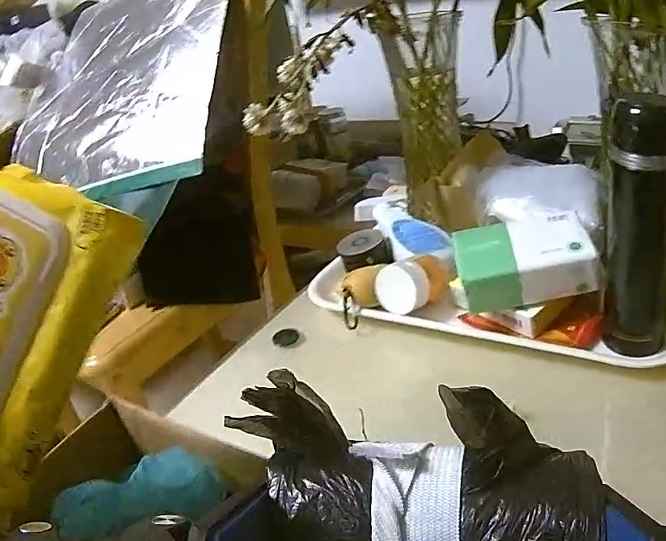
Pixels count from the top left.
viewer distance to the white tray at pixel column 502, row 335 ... 55.0 centimeters.
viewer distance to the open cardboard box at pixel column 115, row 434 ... 33.4 centimeters.
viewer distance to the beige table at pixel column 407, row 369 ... 56.8 centimeters.
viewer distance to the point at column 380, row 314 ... 62.6 centimeters.
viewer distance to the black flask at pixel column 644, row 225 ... 45.0 centimeters.
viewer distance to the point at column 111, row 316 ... 84.0 centimeters.
